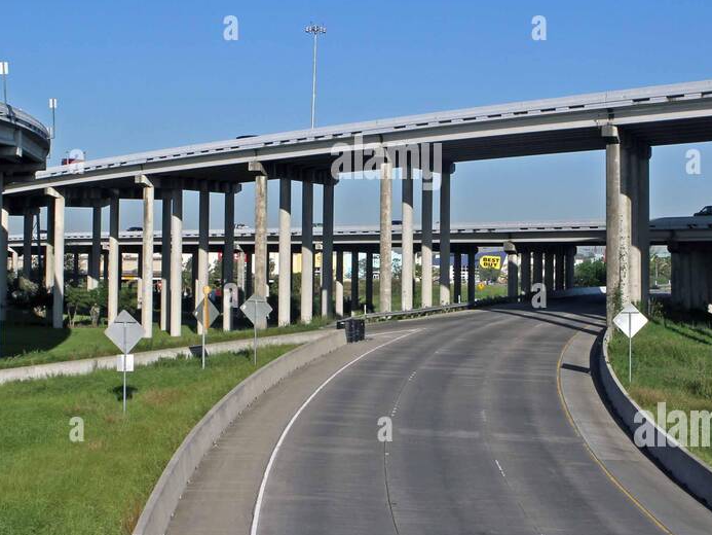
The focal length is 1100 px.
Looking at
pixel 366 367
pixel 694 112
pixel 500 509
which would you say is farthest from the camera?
pixel 694 112

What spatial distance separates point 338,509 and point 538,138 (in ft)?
158

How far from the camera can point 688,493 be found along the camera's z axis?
25521mm

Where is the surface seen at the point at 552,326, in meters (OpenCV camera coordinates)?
(11.59, 3.48, 64.59)

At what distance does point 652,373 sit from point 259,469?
63.0ft

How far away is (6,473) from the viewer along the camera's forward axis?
2645cm

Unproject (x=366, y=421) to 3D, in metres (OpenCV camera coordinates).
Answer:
(0.33, 4.73, 34.11)

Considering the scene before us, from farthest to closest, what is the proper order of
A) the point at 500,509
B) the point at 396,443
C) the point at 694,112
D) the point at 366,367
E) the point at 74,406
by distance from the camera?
the point at 694,112 > the point at 366,367 > the point at 74,406 > the point at 396,443 > the point at 500,509

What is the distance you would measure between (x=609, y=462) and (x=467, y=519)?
736 cm

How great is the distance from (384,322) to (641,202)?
58.4ft

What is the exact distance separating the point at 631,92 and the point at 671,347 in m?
15.9

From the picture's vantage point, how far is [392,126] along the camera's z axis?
241 feet

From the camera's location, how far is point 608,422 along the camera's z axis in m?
34.3

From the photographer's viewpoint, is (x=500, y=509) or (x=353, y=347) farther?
(x=353, y=347)

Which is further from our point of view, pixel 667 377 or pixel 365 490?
pixel 667 377

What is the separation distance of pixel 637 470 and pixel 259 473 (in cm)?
949

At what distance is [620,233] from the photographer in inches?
2389

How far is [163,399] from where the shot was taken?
1465 inches

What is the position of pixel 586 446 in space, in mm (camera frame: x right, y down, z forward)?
(6431, 4966, 30693)

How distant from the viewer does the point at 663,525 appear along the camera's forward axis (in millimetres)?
22448

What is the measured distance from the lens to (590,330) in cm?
6133

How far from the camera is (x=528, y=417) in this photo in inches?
1373
